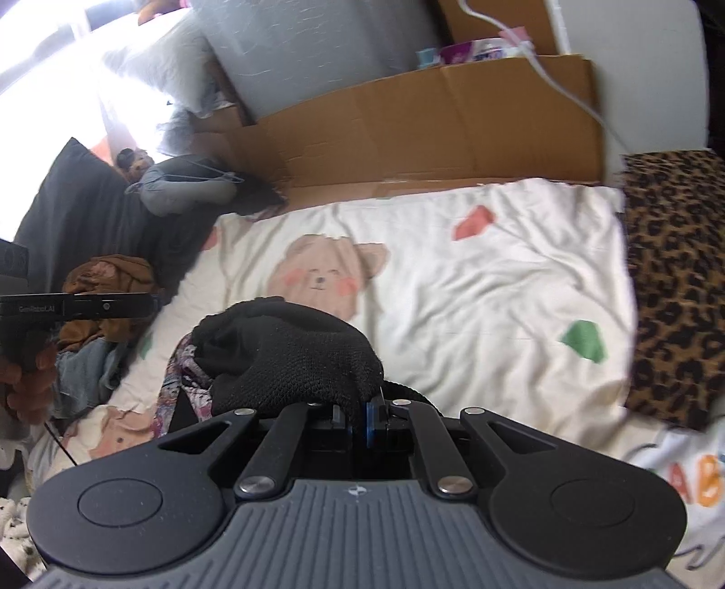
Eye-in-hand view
Operator: Which is farther out, the spot at pixel 591,418 or the spot at pixel 416,239?
Robot: the spot at pixel 416,239
Operator: Which is farther out, the spot at pixel 551,326 or the spot at pixel 274,121?
Robot: the spot at pixel 274,121
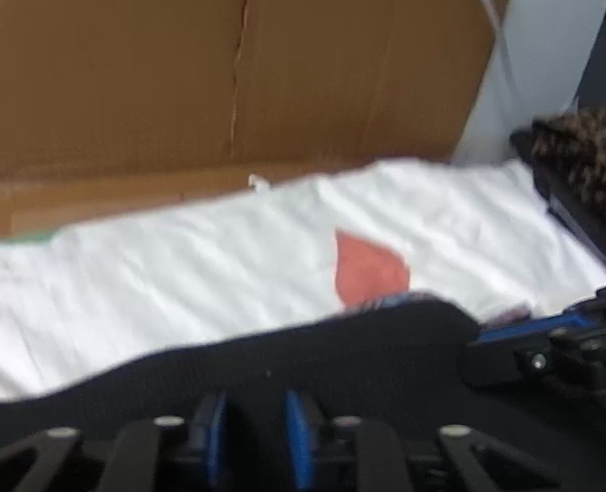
Operator: Which is farther out, the spot at pixel 555,226 or the spot at pixel 188,453?
Robot: the spot at pixel 555,226
Operator: Which is farther out, the spot at pixel 230,18 or the spot at pixel 378,171?
Robot: the spot at pixel 378,171
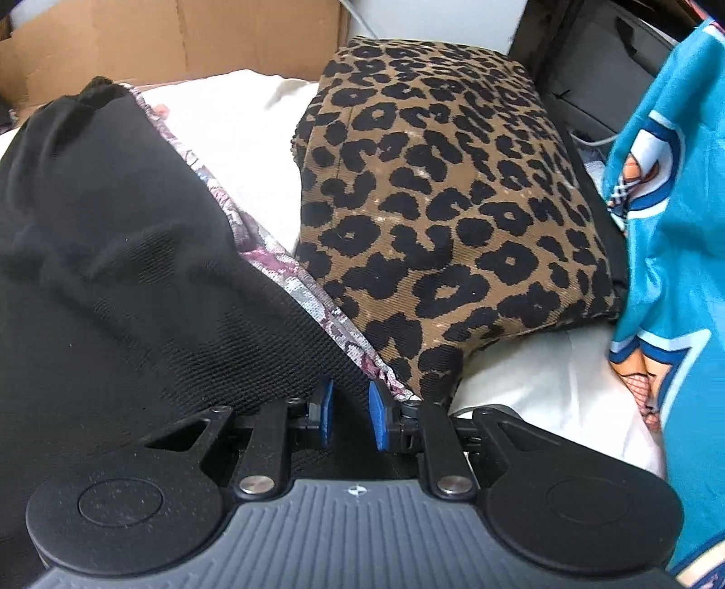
Operator: Which is farther out, the spot at pixel 612,394 or the spot at pixel 115,403?
Robot: the spot at pixel 612,394
Operator: Which is farther out, the spot at pixel 215,350 or the spot at pixel 261,218?
Robot: the spot at pixel 261,218
